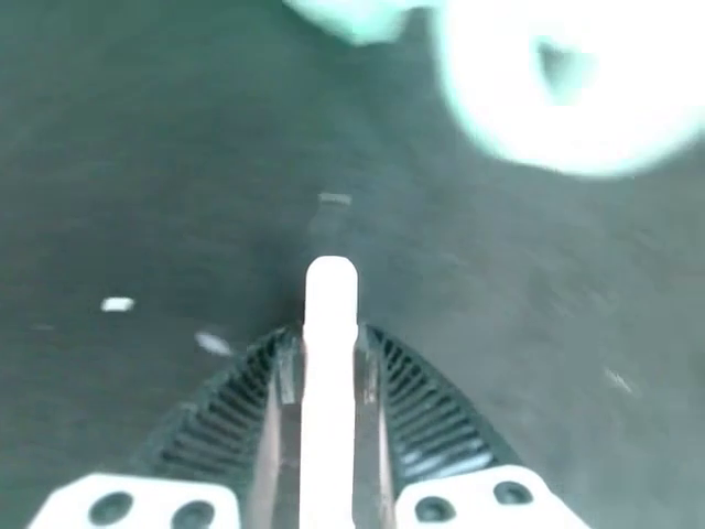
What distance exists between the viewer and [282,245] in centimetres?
15.7

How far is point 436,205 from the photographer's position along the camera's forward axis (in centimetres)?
16.3

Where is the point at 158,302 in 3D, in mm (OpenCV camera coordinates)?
(-58, 14, 152)

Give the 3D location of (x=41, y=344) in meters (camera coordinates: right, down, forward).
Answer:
(-0.091, 0.026, 0.149)

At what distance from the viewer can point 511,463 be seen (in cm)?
8.5

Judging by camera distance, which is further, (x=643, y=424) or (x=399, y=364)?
(x=643, y=424)

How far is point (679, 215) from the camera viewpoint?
0.177 m

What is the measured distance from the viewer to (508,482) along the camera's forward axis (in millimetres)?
78

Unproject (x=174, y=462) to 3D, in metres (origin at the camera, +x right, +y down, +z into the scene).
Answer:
(-0.030, 0.035, 0.085)

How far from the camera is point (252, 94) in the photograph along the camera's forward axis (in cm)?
15.5

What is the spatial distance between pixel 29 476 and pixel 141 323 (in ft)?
0.184

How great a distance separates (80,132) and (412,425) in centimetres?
12.6

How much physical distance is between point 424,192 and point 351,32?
2.20 inches

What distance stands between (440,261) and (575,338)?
0.055m

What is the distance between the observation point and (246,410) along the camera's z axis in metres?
0.098

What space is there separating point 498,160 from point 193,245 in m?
0.102

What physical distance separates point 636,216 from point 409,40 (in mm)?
99

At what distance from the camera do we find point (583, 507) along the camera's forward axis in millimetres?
173

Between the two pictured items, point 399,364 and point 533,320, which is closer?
point 399,364

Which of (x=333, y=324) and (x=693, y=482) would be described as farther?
(x=693, y=482)

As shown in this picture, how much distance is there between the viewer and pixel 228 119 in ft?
0.504
